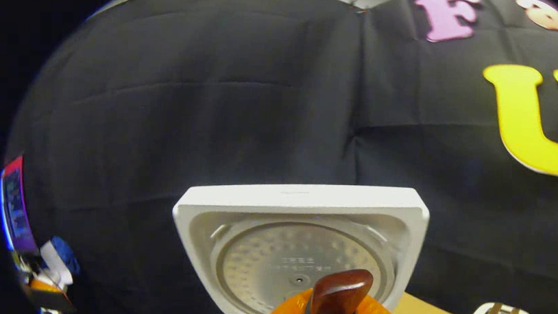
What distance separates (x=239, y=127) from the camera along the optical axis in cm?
81.5

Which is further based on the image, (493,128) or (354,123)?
(354,123)

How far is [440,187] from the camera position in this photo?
1.606 feet

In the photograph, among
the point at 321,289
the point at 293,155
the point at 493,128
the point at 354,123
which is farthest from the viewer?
the point at 293,155

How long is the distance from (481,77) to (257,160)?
0.835 meters

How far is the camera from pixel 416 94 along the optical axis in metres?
0.570

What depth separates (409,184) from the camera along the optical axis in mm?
563

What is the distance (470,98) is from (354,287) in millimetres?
664

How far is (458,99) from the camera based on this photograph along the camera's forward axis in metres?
0.465

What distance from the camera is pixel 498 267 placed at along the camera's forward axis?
0.934 ft

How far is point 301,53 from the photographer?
863 mm

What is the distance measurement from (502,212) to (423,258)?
0.289 meters

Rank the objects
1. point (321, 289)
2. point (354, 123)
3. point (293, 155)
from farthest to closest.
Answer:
point (293, 155)
point (354, 123)
point (321, 289)

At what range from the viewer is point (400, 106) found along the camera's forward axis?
611mm

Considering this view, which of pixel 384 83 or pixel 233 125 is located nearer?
pixel 384 83

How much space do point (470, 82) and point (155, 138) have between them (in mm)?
1018

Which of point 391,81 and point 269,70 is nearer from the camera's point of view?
point 391,81

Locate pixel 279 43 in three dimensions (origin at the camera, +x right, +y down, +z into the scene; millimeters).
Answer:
(-30, -545, 821)

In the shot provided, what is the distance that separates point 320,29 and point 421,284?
1233mm

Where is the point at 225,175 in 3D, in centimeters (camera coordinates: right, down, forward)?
(-20.2, 7.2, 81.0)

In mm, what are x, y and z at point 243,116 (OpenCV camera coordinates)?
(-136, -172, 816)

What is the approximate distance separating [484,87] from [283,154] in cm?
76.7

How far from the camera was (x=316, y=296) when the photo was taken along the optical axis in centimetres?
8.1
